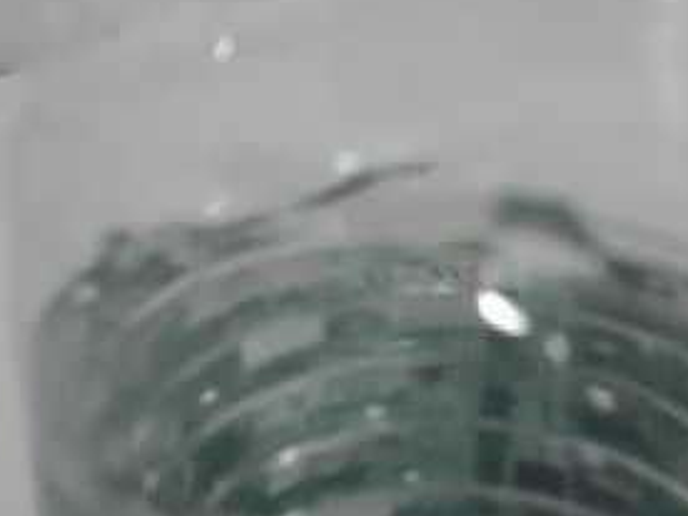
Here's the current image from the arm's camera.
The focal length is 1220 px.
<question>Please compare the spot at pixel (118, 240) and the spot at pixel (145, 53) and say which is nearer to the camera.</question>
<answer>The spot at pixel (118, 240).</answer>
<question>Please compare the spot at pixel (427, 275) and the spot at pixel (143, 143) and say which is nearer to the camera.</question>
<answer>The spot at pixel (427, 275).</answer>
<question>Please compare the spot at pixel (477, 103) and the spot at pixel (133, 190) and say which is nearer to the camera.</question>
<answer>The spot at pixel (133, 190).</answer>
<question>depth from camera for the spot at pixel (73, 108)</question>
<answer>37.8 centimeters.</answer>
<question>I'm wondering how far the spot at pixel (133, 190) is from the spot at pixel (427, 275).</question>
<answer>8.5 centimeters.</answer>
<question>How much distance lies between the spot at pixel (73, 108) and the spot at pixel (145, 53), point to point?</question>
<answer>5.7 centimeters.</answer>
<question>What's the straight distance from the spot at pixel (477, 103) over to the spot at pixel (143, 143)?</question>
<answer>11.5 centimeters.</answer>
